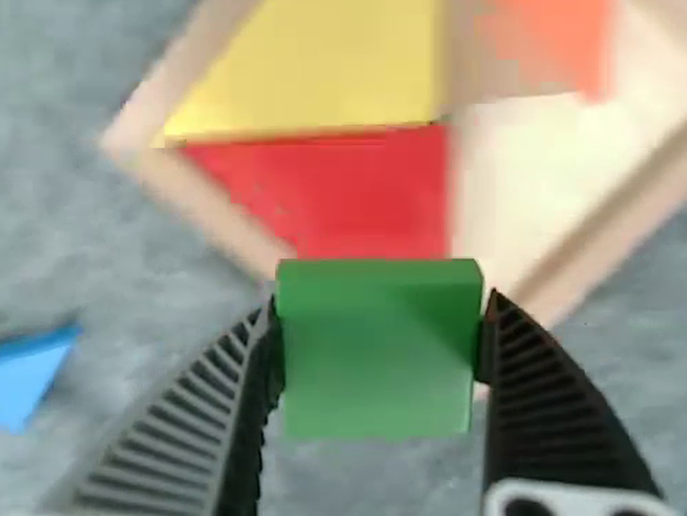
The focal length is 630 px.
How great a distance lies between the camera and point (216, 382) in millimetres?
101

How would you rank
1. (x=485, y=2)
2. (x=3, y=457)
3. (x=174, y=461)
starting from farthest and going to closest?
(x=3, y=457) → (x=485, y=2) → (x=174, y=461)

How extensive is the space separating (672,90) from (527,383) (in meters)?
0.09

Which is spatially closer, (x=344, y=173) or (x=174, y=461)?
(x=174, y=461)

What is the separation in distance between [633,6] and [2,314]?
18.1cm

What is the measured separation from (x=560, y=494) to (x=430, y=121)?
0.298 feet

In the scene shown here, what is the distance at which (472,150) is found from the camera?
5.75 inches

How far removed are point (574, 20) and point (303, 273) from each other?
3.21 inches

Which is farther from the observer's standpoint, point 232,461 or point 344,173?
point 344,173

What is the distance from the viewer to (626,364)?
17.5 centimetres

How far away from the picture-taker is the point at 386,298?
10.9cm

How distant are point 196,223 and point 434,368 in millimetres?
77

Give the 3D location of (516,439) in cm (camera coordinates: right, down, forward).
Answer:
(2.4, 2.5, 8.8)

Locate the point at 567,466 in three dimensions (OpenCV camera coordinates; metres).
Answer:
(0.029, 0.027, 0.083)

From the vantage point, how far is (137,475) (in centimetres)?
8.3

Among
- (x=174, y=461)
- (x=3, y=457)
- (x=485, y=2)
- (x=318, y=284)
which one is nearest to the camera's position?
(x=174, y=461)

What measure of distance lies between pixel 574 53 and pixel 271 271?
0.289 ft

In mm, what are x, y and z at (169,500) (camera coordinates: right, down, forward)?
(-22, 30, 81)

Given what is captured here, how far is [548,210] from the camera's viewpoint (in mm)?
152

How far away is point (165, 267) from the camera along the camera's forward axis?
0.17 m

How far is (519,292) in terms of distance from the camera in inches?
6.34

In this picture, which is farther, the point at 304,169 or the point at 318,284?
the point at 304,169

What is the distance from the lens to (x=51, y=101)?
15.5 centimetres
